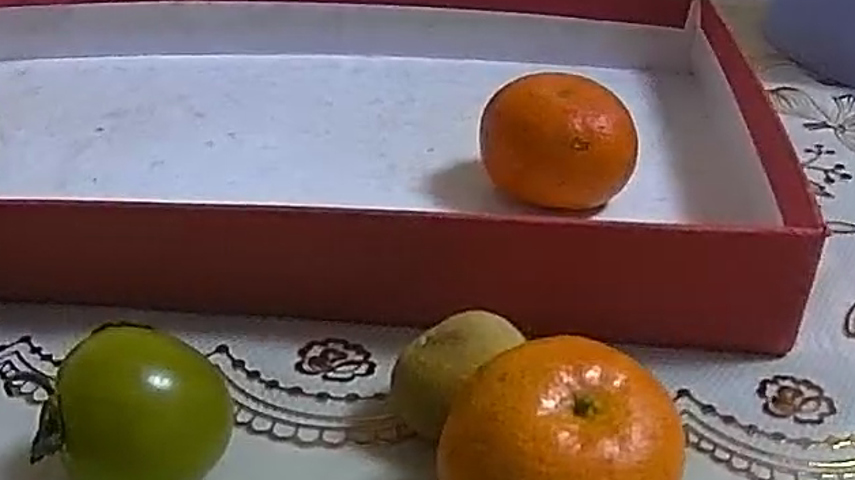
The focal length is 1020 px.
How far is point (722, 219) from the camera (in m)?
0.280
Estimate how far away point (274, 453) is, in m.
0.210
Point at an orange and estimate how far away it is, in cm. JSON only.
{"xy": [562, 446], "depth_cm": 16.4}
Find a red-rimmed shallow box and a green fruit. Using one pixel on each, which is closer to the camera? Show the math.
Red-rimmed shallow box: pixel (214, 139), depth ≈ 33.7 cm
Green fruit: pixel (139, 415), depth ≈ 18.4 cm
Depths: 18.4 < 33.7
Answer: green fruit
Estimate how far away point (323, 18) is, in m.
0.388
